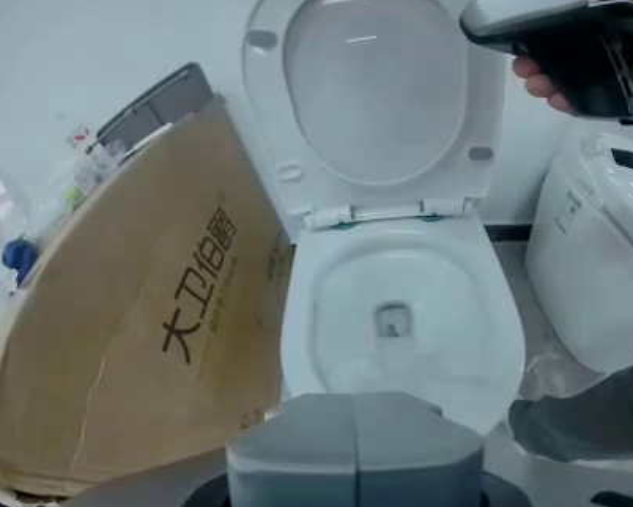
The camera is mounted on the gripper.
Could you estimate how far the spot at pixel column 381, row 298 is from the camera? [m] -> Somewhere near 0.52 meters.
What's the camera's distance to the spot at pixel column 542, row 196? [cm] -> It's 55 centimeters away.
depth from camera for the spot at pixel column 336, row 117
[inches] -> The depth is 14 inches.
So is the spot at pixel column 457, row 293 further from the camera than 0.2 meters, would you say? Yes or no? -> yes
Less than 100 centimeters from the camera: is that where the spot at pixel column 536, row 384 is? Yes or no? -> yes
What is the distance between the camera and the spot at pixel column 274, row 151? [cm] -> About 38 centimeters from the camera.
